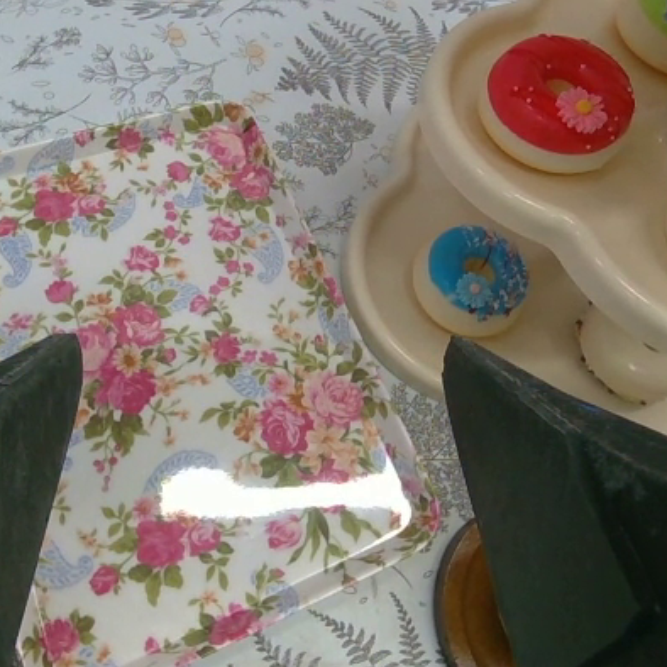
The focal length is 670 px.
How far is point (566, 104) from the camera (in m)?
0.278
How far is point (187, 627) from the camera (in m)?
0.315
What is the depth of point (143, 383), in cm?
36.1
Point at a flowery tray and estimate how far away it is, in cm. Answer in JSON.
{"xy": [242, 478], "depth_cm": 34.8}
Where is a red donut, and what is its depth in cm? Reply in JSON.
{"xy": [581, 119], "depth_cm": 27.6}
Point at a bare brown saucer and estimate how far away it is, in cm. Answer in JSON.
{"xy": [473, 639], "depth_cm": 32.5}
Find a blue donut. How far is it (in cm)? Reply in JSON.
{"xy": [483, 297], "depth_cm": 37.6}
